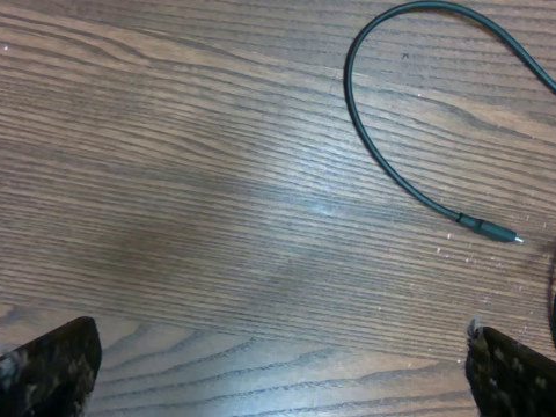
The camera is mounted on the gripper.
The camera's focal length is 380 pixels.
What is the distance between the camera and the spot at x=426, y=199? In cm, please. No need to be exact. It's about 22 cm away.
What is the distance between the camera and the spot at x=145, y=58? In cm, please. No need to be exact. It's about 21 cm away.
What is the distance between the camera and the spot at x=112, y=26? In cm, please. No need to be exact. It's about 21 cm away.
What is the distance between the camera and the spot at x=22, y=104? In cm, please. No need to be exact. It's about 21 cm away.
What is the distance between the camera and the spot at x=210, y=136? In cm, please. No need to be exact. It's about 22 cm away.
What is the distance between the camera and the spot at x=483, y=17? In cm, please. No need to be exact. It's about 22 cm away.
